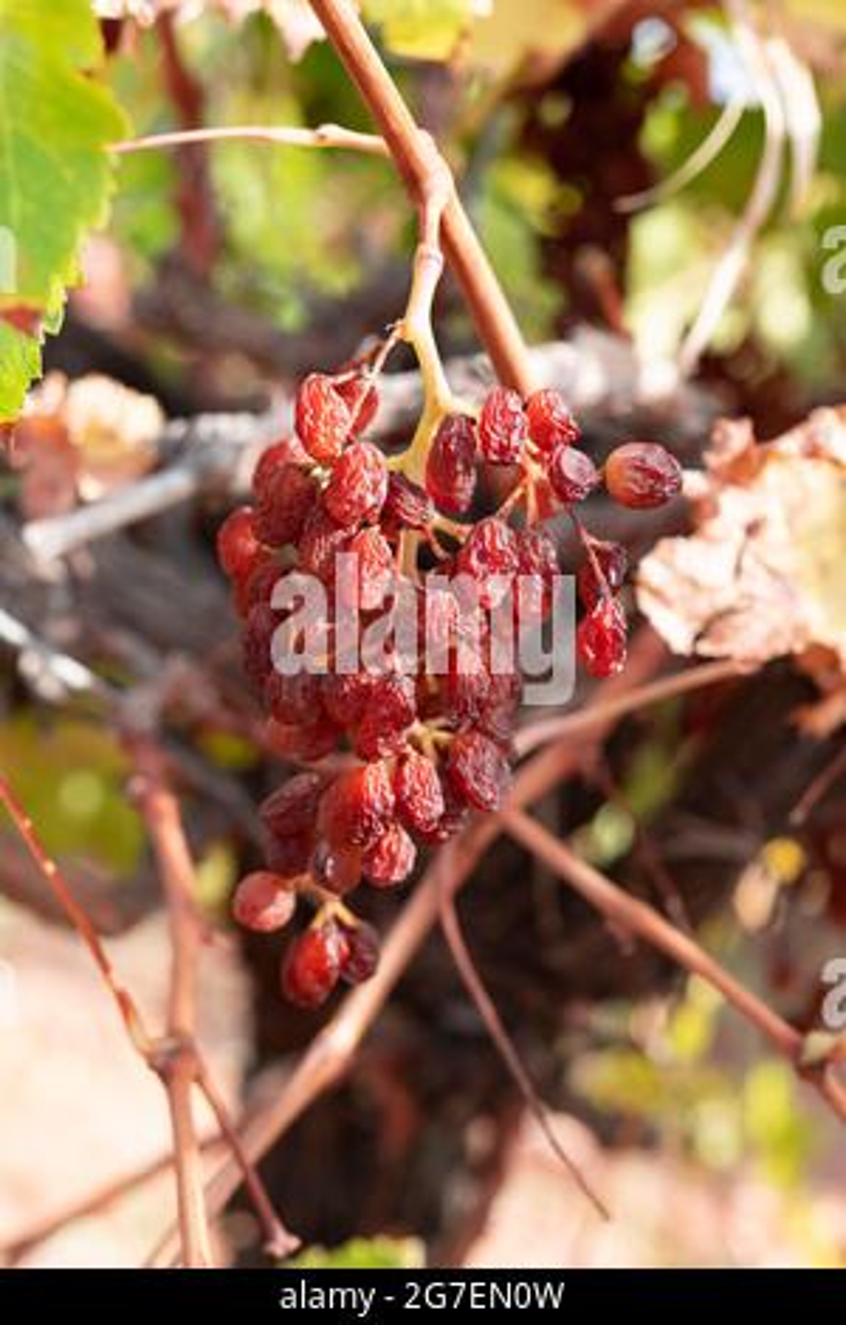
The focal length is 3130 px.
Q1. Verify: width of the bunch of grapes > 2 inches? True or false?
A1. true

Q2. Test: the thin twig at pixel (184, 1021) width greater than 0.7 inches? True or false?
A2. false

Q3. Looking at this photo, what's the depth of the thin twig at pixel (184, 1021), in inches? A rough figure will do. Write numbers in words.
A3. twenty-nine inches

